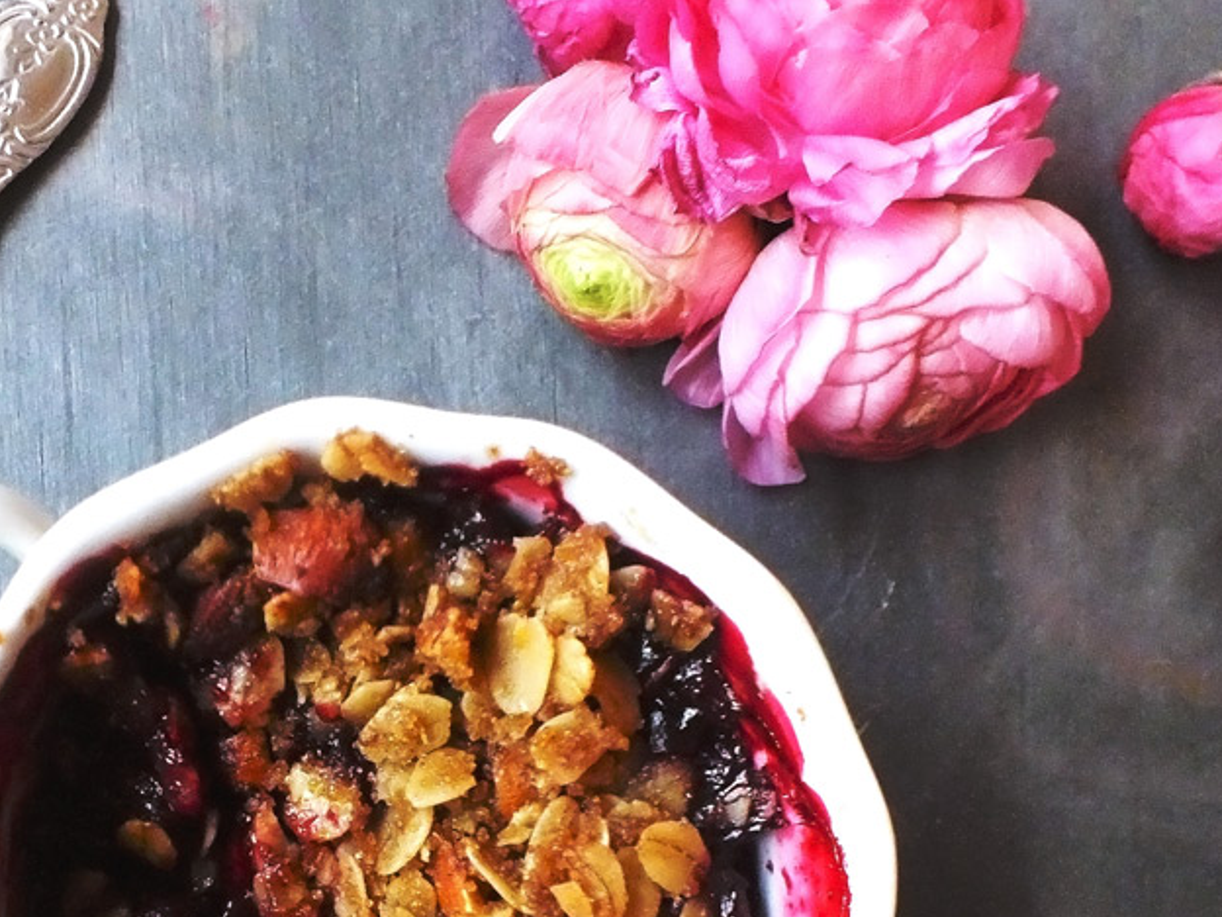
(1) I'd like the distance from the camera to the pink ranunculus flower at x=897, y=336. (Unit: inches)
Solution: The distance between the lens and the pink ranunculus flower at x=897, y=336 is 8.5 inches.
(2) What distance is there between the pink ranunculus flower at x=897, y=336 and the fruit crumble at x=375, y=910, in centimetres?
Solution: A straight line from the pink ranunculus flower at x=897, y=336 to the fruit crumble at x=375, y=910 would be 9.3 centimetres long.
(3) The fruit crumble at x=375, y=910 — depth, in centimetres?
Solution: The distance from the camera to the fruit crumble at x=375, y=910 is 20.9 centimetres.
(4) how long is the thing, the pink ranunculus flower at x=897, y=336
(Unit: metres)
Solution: A ruler laid along the pink ranunculus flower at x=897, y=336 would read about 0.053 metres.
